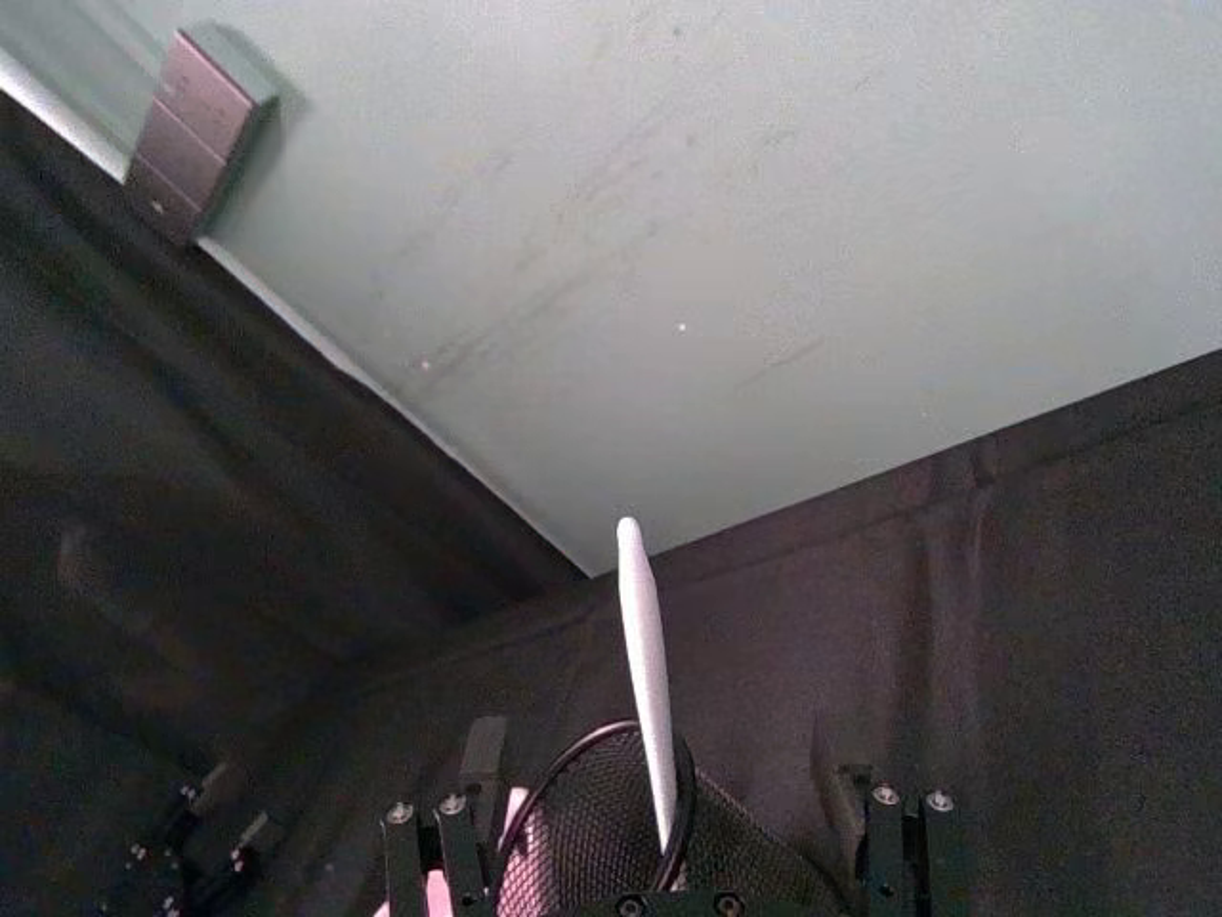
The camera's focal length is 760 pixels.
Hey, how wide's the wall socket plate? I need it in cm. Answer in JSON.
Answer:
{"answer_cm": 10.2}
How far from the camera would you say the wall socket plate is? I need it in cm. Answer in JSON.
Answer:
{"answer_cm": 76.6}
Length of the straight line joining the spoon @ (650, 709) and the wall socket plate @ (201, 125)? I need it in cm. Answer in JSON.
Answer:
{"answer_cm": 81.6}
